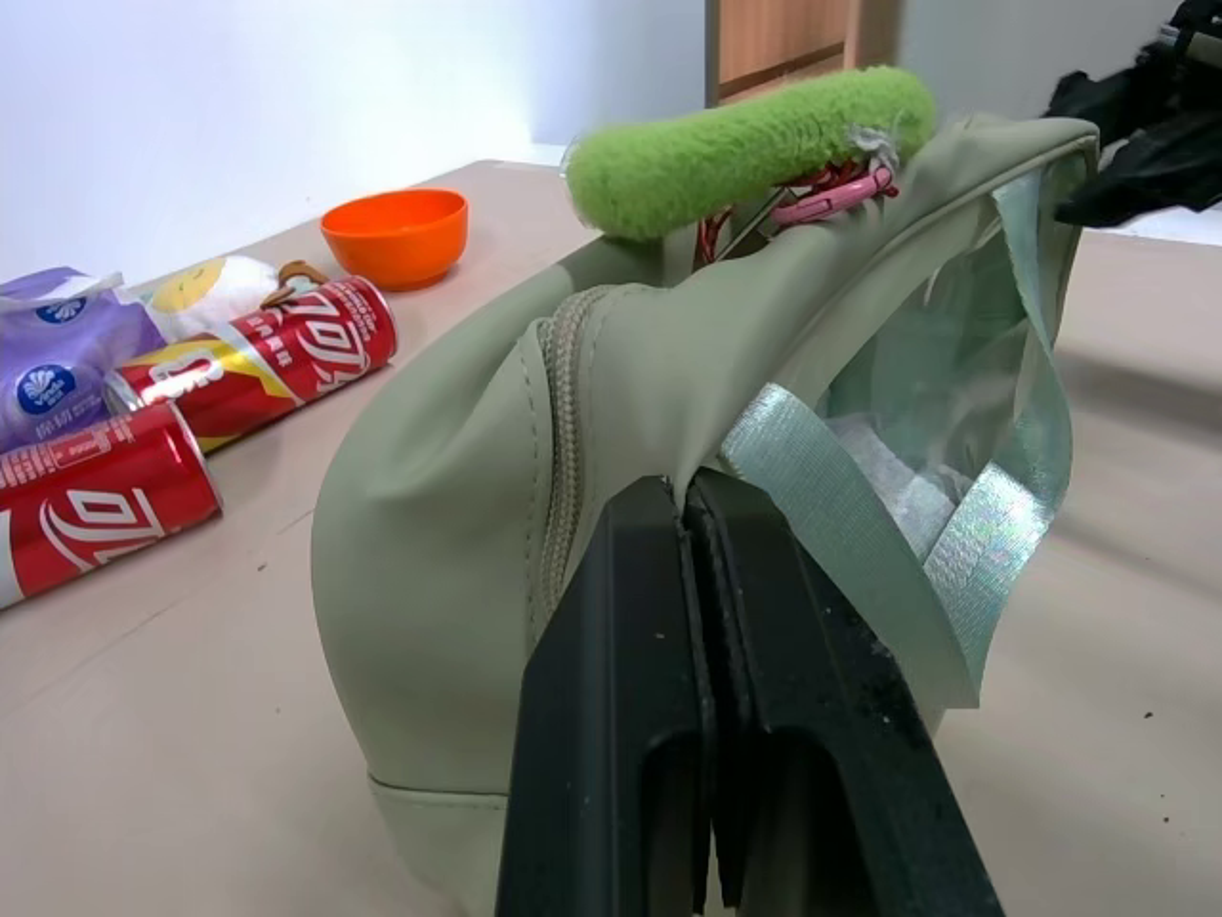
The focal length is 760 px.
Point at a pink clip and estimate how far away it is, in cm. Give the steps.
Position in the image: (829, 201)
Edges: (778, 222), (892, 177)
Apparent span = √((892 − 778)² + (222 − 177)²) = 123 px
Physical span ≈ 2.4 cm
Distance from the camera = focal length × physical span / apparent span = 760 × 2.4 / 123 = 14.8 cm
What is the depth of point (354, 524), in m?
0.126
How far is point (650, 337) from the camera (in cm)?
12.0
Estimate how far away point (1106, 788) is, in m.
0.212
